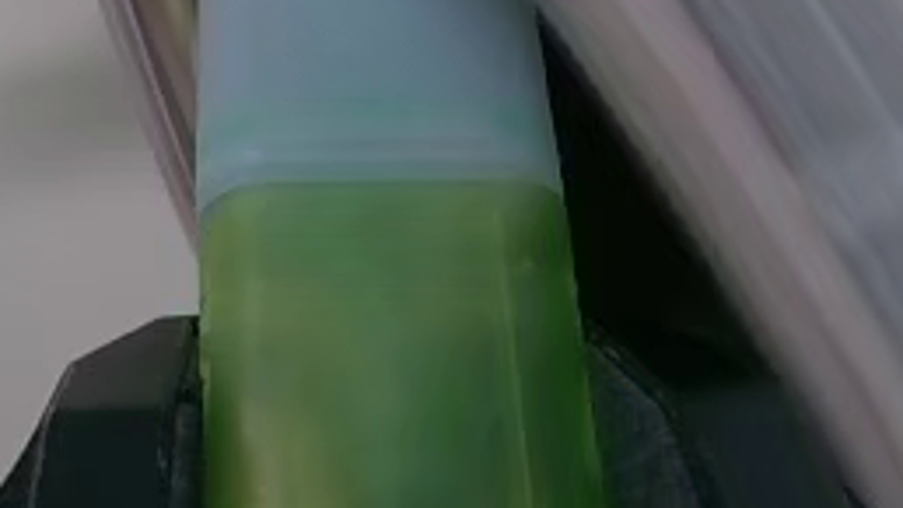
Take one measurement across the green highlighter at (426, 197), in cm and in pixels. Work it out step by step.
Actual size ≈ 2.4 cm
Edges: (201, 203), (558, 195)
Size in pixels = √((558 - 201)² + (203 - 195)²) = 357 px
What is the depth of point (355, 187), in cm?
9.1
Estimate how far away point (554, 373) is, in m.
0.086
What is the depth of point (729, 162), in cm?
8.3
